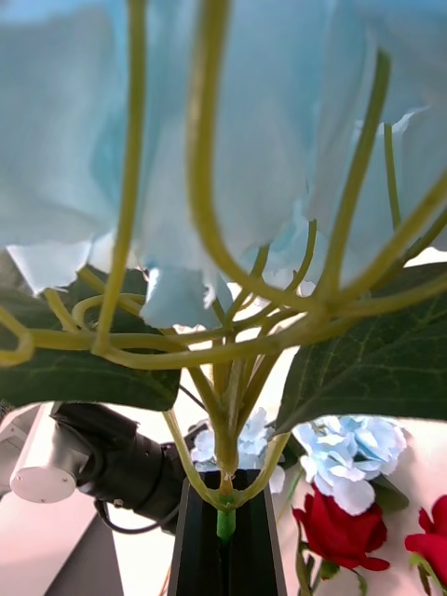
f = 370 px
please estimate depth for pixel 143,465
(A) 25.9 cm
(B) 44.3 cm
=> (B)
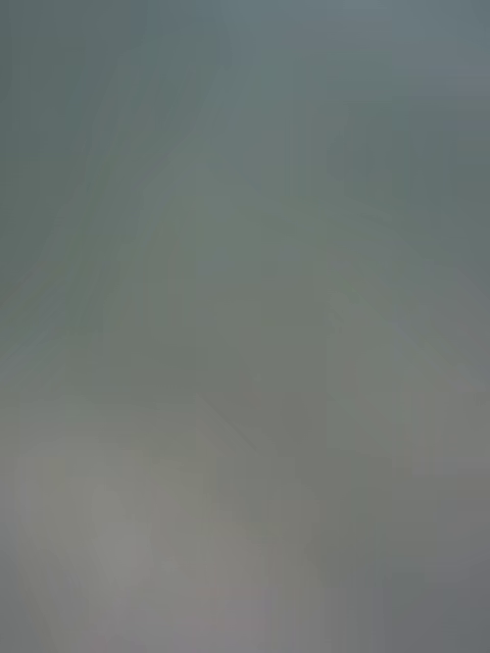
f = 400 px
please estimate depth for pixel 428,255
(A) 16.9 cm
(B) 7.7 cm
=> (B)
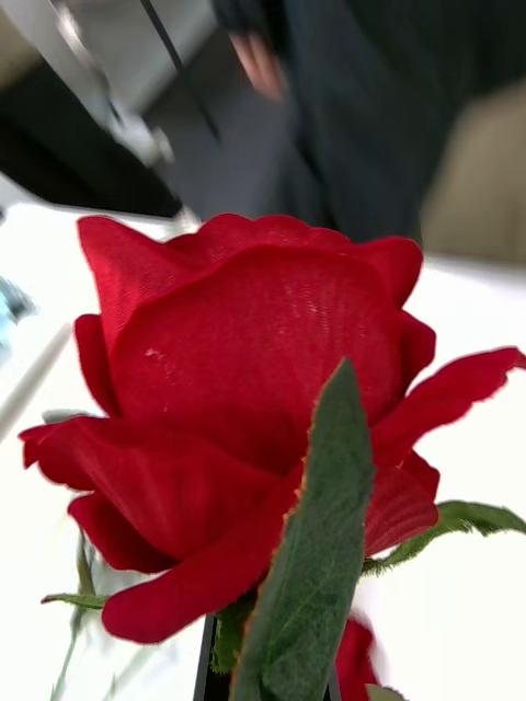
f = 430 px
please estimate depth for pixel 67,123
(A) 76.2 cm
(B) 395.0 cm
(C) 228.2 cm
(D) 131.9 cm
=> (D)
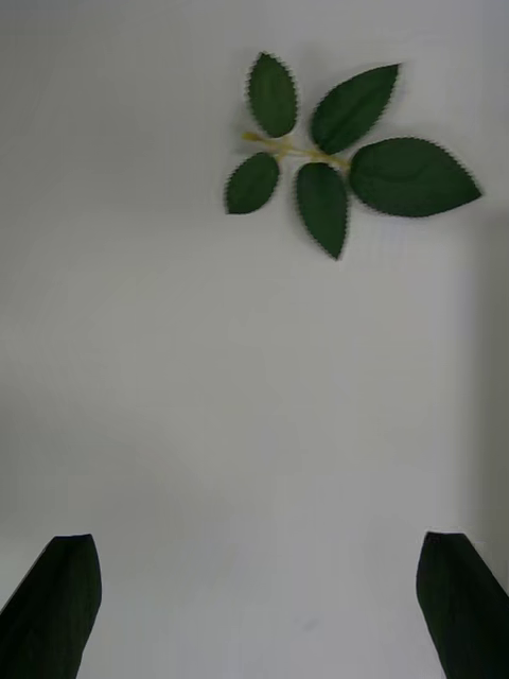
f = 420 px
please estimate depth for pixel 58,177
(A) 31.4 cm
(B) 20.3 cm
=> (A)
